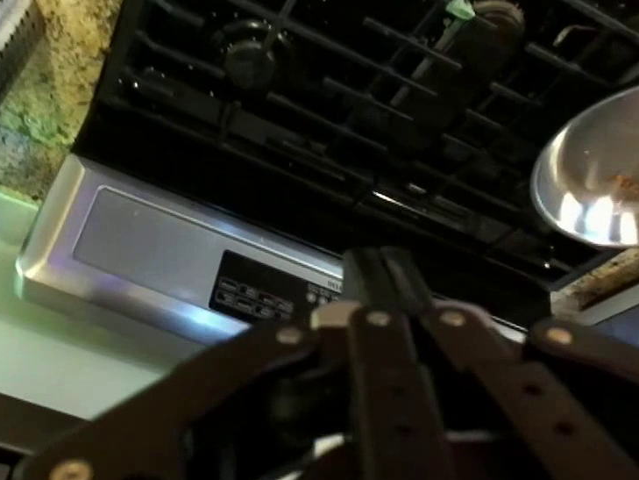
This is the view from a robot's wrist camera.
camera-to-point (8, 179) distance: 36 inches
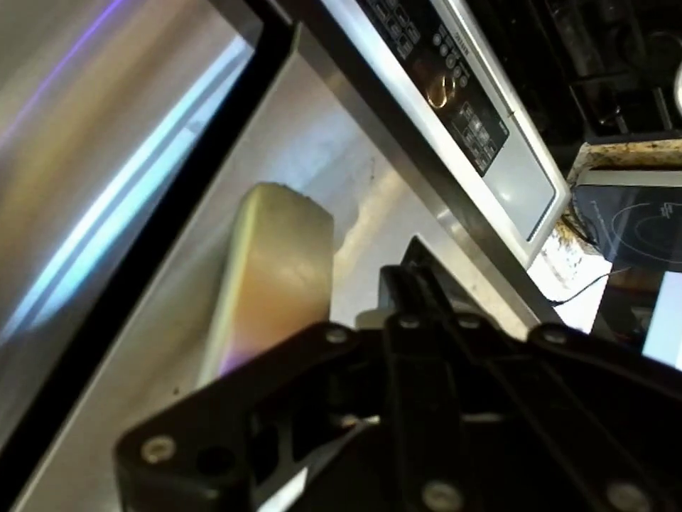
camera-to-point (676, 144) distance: 35 inches
